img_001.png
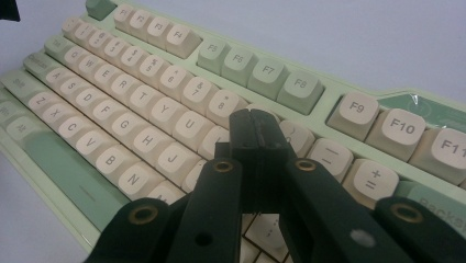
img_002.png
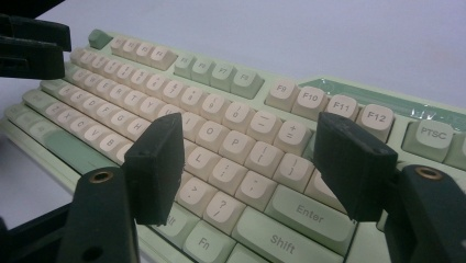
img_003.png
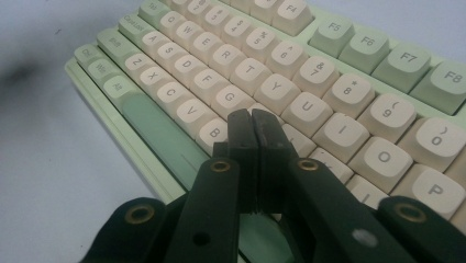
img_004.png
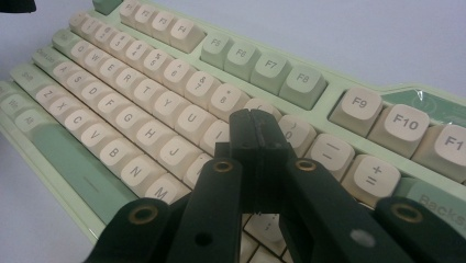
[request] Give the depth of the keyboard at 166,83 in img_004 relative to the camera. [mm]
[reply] 141 millimeters
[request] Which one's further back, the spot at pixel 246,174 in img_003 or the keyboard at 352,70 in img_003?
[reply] The keyboard at 352,70 in img_003
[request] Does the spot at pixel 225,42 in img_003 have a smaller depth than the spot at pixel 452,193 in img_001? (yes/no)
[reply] No
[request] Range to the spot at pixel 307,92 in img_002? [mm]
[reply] 148 millimeters
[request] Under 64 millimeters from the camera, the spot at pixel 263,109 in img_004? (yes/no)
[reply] No
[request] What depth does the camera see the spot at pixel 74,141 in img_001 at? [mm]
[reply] 133 millimeters
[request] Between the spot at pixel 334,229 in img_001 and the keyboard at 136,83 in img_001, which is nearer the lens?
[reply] The spot at pixel 334,229 in img_001
